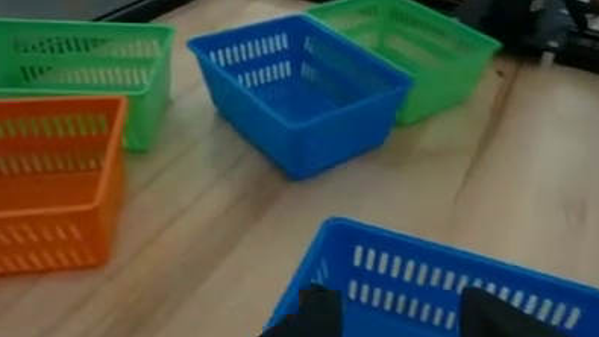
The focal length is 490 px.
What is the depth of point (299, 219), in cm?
34.3
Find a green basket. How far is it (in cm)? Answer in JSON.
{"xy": [417, 40], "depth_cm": 52.8}
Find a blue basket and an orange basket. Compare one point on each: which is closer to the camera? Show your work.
Blue basket: at (307, 94), depth ~ 46.5 cm
Orange basket: at (0, 169), depth ~ 33.9 cm
Compare the depths: 33.9 < 46.5
Closer: orange basket
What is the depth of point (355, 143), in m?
0.388
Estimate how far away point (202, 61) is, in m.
0.379
